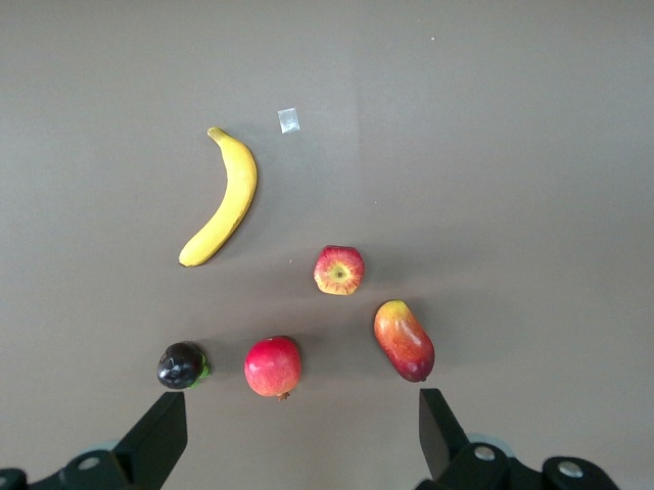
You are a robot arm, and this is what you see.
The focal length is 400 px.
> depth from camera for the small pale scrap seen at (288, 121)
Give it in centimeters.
52.5 cm
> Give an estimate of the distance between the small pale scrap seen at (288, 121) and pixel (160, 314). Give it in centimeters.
32.9 cm
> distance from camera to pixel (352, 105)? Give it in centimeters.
52.2 cm
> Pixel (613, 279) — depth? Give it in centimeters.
56.5 cm
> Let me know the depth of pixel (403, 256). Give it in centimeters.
55.8 cm
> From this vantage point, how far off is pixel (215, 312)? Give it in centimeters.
57.2 cm
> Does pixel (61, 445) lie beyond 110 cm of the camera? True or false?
false
